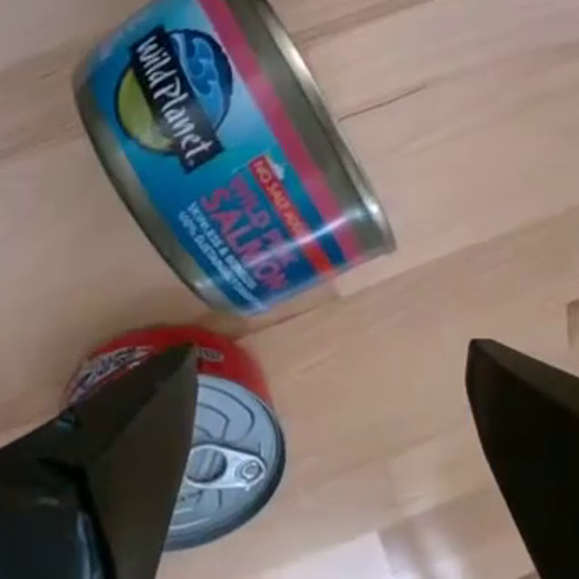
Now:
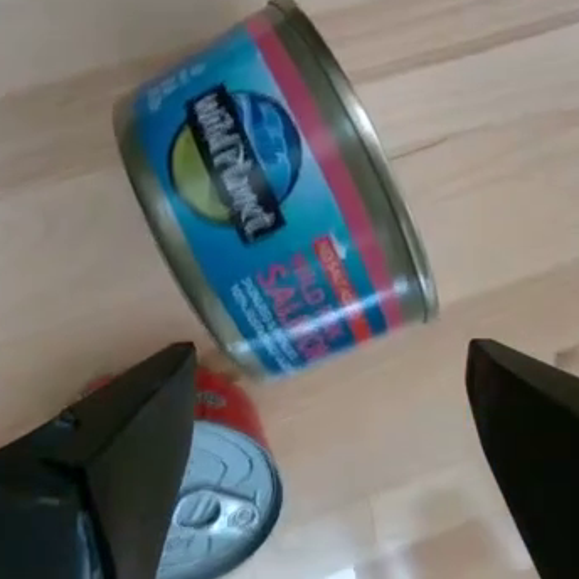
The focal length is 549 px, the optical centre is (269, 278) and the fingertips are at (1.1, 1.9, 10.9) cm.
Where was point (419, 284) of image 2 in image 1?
[366, 209]
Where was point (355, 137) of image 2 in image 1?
[283, 64]
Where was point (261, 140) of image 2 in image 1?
[196, 72]
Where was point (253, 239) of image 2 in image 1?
[194, 166]
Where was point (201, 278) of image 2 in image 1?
[152, 210]
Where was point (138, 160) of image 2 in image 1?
[91, 107]
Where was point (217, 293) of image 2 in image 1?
[168, 222]
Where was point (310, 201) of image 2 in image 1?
[244, 125]
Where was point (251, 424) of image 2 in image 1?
[251, 378]
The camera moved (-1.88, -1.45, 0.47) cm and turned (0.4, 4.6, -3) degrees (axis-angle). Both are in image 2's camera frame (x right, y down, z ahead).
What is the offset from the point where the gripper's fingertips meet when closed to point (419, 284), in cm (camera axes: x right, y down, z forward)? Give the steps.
Match in image 1: (366, 209)
Lens distortion: small
With the camera's turn undone = (366, 209) rotated by (-0.4, -4.6, 3) degrees = (324, 218)
Parallax in x = 324 - 419 = -95 px
Pixels from centre = 324 - 269 = 55 px
Depth = (focal length · move right - pixels from centre · move ahead) / parallax = (549 · (-1.88) - 55 · 0.47) / (-95) = (-1032.12 - 25.85) / (-95) = -1057.97 / (-95) = 11.1 cm
Right of the camera = (x - centre x) · depth / focal length = (419 - 269) · 11.1 / 549 = 3.0 cm
Down from the camera = (y - centre y) · depth / focal length = (284 - 278) · 11.1 / 549 = 0.1 cm
From the fingertips = (right, down, depth) - fingertips = (3.0, 0.1, 11.1) - (1.1, 1.9, 10.9) = (1.9, -1.8, 0.2) cm
Between the fingers? maybe
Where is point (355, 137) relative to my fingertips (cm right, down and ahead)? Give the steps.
Match in image 1: (283, 64)
Lens distortion: small
With the camera's turn undone = (283, 64) rotated by (-0.4, -4.6, 3) degrees = (250, 68)
Parallax in x = 250 - 355 = -105 px
Pixels from centre = 250 - 269 = -19 px
Depth = (focal length · move right - pixels from centre · move ahead) / parallax = (549 · (-1.88) - (-19) · 0.47) / (-105) = (-1032.12 - (-8.93)) / (-105) = -1023.19 / (-105) = 9.7 cm
Right of the camera = (x - centre x) · depth / focal length = (355 - 269) · 9.7 / 549 = 1.5 cm
Down from the camera = (y - centre y) · depth / focal length = (137 - 278) · 9.7 / 549 = -2.5 cm
From the fingertips = (right, down, depth) - fingertips = (1.5, -2.5, 9.7) - (1.1, 1.9, 10.9) = (0.4, -4.4, -1.2) cm
Between the fingers? no
